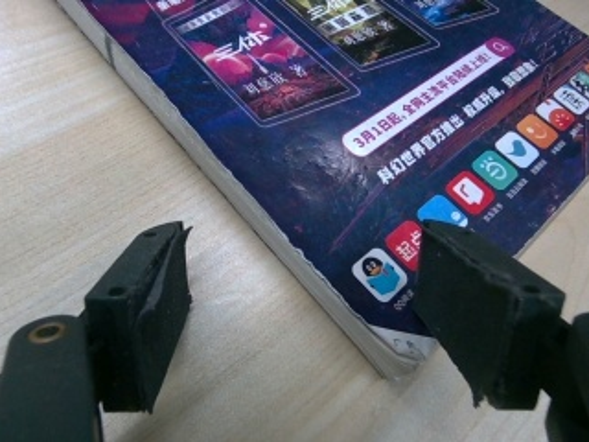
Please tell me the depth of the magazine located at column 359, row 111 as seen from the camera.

Estimated at 137 millimetres.

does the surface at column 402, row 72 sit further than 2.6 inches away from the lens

Yes

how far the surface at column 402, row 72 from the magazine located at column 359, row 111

Straight line: 29 millimetres.

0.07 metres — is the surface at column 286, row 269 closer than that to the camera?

No

